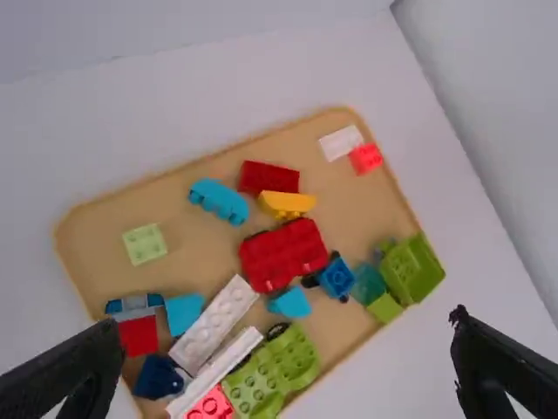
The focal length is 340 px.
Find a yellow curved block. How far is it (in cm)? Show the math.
Location: (287, 202)
Edge pixels: (261, 203), (311, 208)
Apparent span = √((311 − 261)² + (208 − 203)²) = 50 px
True span ≈ 5.5 cm
Depth = focal length × true span ÷ apparent span = 340 × 5.5 ÷ 50 = 37.4 cm
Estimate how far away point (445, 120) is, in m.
0.54
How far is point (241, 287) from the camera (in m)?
0.34
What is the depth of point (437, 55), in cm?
54.3
